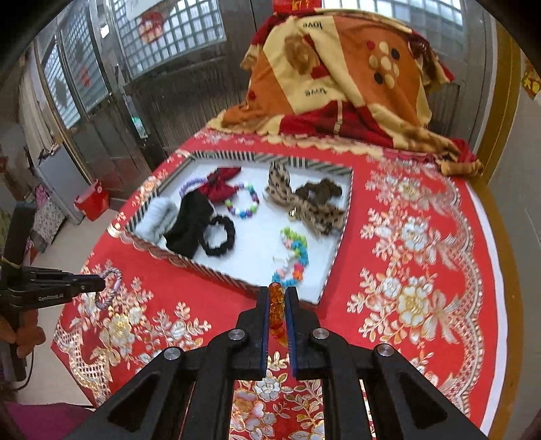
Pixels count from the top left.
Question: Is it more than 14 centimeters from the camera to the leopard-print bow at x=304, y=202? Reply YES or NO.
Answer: YES

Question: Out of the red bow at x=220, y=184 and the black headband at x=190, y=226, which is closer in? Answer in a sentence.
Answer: Looking at the red bow at x=220, y=184 and the black headband at x=190, y=226, what sits nearer the lens is the black headband.

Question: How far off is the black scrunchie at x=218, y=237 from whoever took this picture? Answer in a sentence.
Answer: The black scrunchie at x=218, y=237 lies at roughly 29.6 centimeters from the camera.

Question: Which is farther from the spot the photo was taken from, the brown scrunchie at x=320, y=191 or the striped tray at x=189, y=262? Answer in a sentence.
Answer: Of the two, the brown scrunchie at x=320, y=191 and the striped tray at x=189, y=262, the farther is the brown scrunchie.

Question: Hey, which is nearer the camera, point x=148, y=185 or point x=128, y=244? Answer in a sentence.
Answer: Between point x=148, y=185 and point x=128, y=244, the one more in the foreground is point x=128, y=244.

